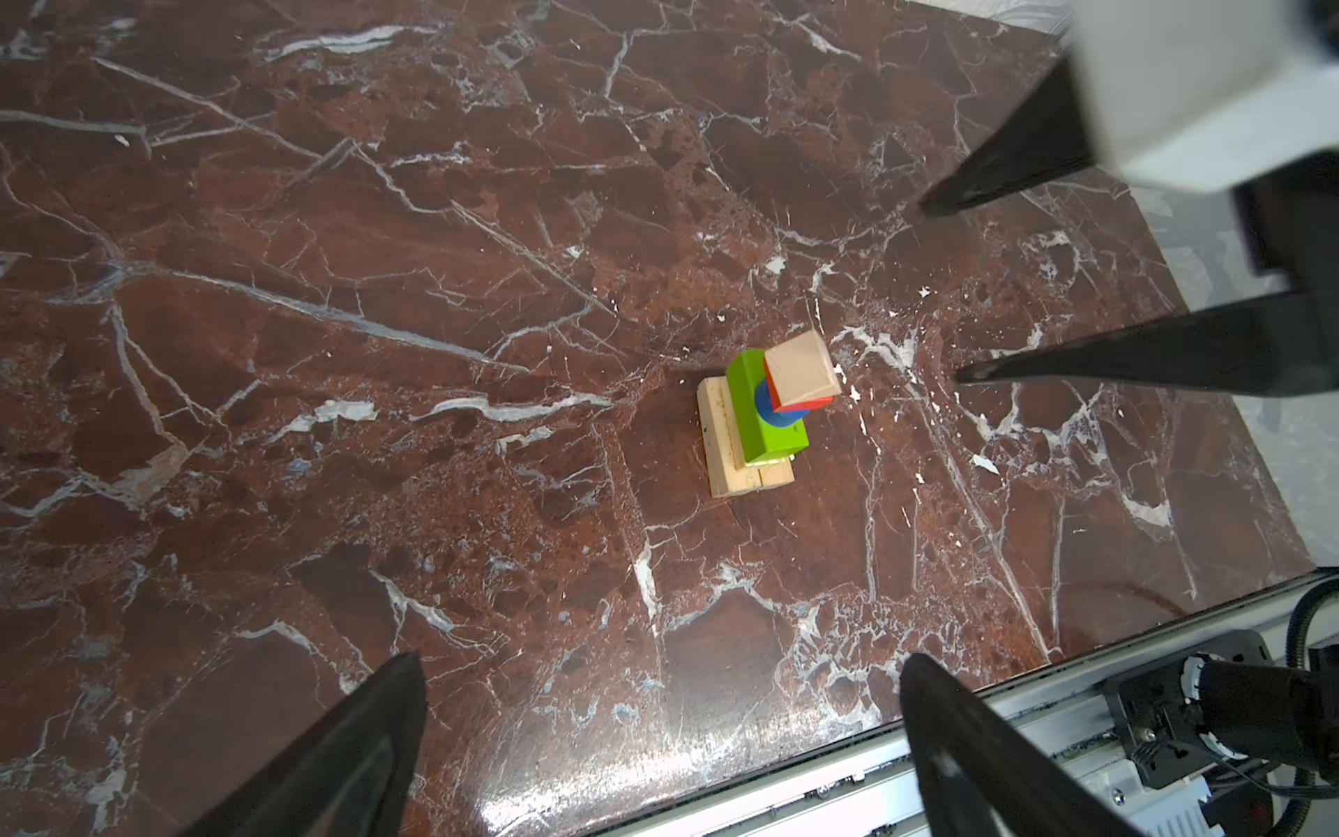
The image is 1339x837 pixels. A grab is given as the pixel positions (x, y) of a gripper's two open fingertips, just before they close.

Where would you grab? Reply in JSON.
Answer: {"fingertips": [[731, 356], [838, 421]]}

